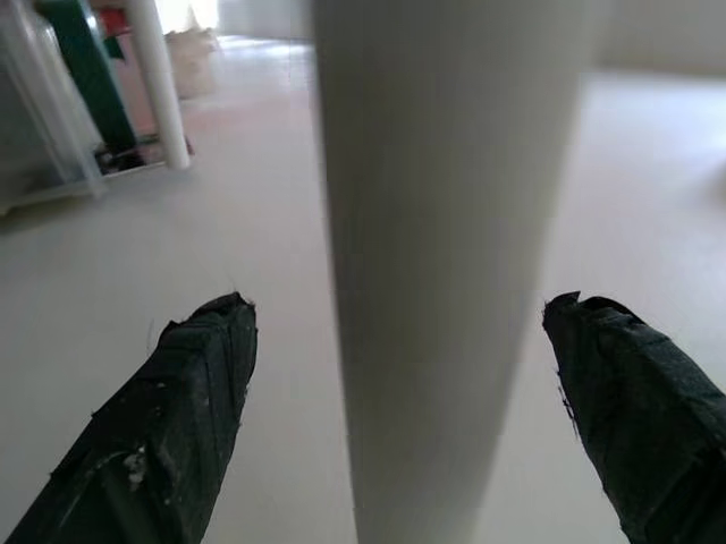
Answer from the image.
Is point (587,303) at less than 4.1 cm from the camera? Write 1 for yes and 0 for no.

0

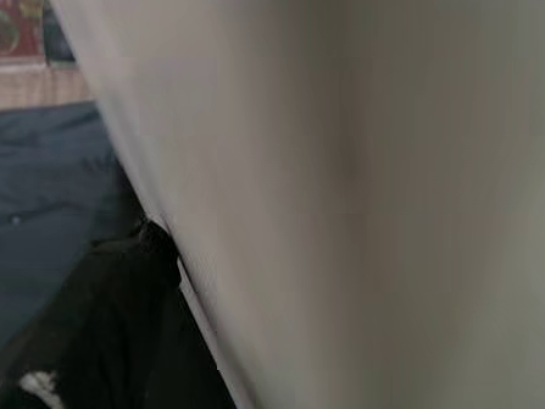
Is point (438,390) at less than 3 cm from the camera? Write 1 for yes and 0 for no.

0

